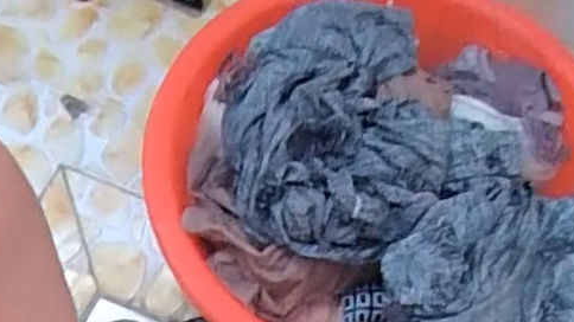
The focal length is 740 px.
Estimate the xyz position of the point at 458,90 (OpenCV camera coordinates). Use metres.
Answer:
(0.158, -0.065, 0.673)

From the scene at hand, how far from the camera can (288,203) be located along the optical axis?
1.734 feet

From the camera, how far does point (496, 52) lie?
704mm

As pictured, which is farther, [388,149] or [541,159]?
[541,159]

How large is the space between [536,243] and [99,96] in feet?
1.488

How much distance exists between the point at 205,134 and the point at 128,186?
0.133m

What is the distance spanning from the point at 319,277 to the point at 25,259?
33.9 centimetres

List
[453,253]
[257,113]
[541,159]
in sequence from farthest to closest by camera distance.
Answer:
1. [541,159]
2. [257,113]
3. [453,253]

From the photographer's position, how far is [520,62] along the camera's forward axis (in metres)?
0.700

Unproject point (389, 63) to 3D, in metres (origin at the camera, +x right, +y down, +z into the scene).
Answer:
(0.088, -0.084, 0.629)

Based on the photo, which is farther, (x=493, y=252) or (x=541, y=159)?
(x=541, y=159)

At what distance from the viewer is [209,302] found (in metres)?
0.547

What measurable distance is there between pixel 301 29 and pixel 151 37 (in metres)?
0.242

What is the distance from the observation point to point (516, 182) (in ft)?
1.939

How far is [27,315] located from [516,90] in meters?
0.518

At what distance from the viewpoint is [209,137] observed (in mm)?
624

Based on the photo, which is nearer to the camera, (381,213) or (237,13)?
(381,213)

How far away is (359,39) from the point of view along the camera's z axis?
24.58 inches

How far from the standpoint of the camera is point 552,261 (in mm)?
549

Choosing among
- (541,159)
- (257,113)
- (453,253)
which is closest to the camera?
(453,253)

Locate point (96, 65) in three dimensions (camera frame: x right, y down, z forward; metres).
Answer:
(-0.200, -0.101, 0.786)

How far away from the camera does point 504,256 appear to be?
0.521 metres

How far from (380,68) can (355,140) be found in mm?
118
